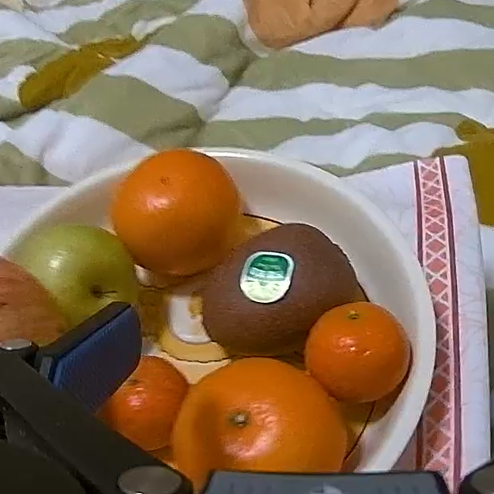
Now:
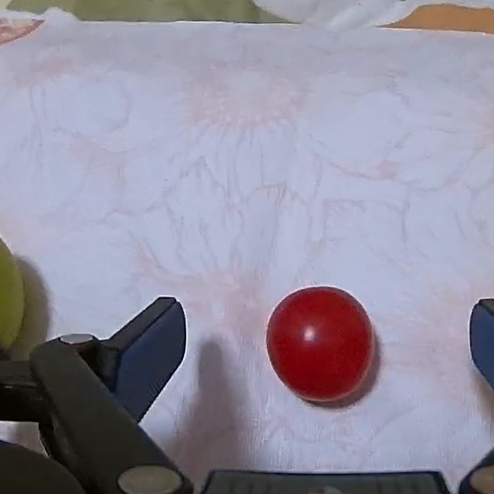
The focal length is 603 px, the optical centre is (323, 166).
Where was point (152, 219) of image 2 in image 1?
out of view
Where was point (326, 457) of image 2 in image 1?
out of view
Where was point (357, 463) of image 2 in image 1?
out of view
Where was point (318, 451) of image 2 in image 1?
out of view
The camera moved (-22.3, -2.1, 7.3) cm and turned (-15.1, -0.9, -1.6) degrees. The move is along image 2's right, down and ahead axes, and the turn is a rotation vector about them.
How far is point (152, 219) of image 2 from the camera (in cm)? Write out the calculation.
Same point in image 1: out of view, so can't triangulate
Depth by eye ≈ 21.0 cm
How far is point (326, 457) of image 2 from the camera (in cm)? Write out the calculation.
Same point in image 1: out of view, so can't triangulate
Depth by eye ≈ 16.4 cm
